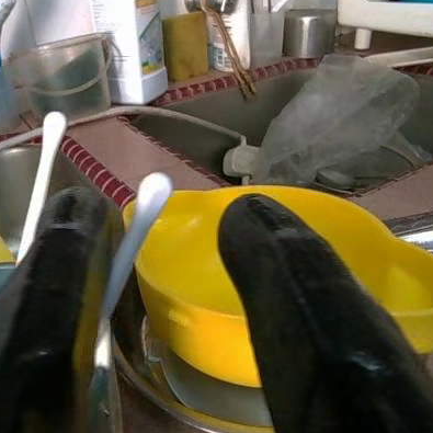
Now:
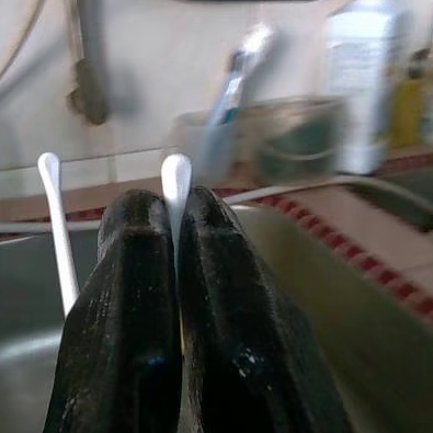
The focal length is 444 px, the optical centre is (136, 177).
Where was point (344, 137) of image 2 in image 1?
[114, 70]
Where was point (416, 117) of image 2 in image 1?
[200, 47]
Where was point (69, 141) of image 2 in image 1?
out of view
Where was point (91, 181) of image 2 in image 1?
out of view
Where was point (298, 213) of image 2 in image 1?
[66, 145]
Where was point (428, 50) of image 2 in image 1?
out of view
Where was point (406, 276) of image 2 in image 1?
[124, 183]
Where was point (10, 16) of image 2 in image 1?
out of view
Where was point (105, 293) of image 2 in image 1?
on the gripper
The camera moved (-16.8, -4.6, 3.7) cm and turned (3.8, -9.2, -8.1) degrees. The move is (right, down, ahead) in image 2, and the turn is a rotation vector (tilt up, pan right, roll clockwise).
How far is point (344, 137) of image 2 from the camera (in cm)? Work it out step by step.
Match in image 1: (114, 70)
Lens distortion: small
With the camera's turn undone = (114, 70) rotated by (-3.8, 9.2, 8.1) degrees = (198, 103)
Disparity in x = 198 - 344 = -146 px
Pixels from centre = 198 - 136 = 62 px
Depth = (focal length * move right - pixels from centre * move ahead) / disparity = (444 * (-16.8) - 62 * 3.7) / (-146) = (-7459.2 - 229.4) / (-146) = -7688.6 / (-146) = 52.7 cm
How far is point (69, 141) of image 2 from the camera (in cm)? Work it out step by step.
Match in image 1: out of view, so can't triangulate
Estimated depth ~ 53.3 cm
